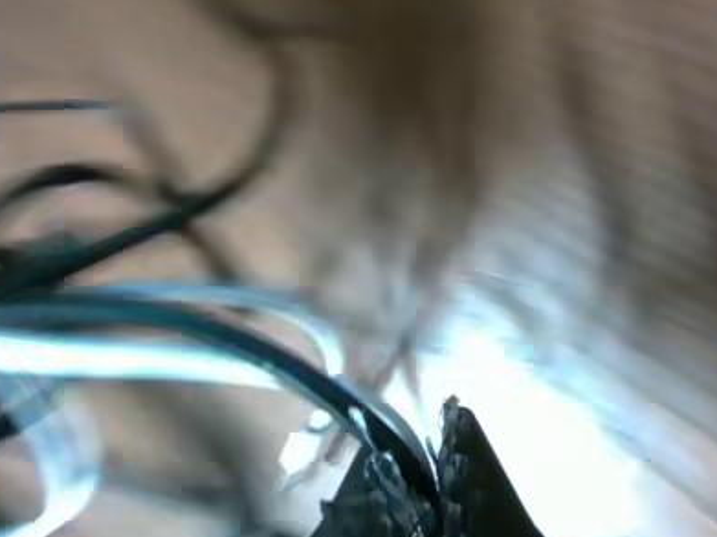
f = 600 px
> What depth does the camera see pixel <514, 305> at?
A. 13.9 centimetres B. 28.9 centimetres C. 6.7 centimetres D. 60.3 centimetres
A
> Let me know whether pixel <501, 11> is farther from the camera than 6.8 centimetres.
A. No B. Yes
B
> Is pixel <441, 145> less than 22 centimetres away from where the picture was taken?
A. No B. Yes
B
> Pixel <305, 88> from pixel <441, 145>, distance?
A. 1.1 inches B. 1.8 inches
B
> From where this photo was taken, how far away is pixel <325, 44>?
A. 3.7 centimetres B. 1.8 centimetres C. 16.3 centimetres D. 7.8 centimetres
C
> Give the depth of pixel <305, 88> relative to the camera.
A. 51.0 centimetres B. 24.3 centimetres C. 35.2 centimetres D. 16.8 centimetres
D
